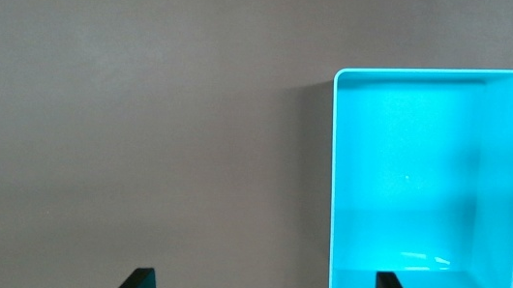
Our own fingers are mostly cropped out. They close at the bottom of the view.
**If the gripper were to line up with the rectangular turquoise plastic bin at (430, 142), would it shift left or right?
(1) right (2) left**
1

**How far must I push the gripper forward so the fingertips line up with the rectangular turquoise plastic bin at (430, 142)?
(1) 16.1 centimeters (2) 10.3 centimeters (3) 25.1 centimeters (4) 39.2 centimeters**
4

